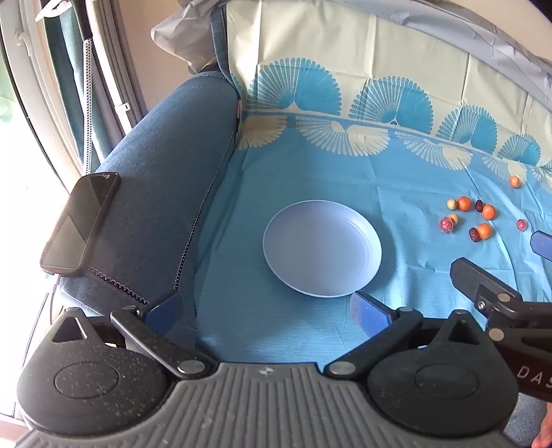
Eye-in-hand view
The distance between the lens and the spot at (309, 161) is 58.1 centimeters.
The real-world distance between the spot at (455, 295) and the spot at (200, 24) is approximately 86.4 centimeters.
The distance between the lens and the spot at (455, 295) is 34.5 centimeters.
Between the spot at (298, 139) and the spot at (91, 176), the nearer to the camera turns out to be the spot at (91, 176).
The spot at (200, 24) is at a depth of 51.7 centimeters.
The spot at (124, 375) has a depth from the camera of 5.1 centimeters.
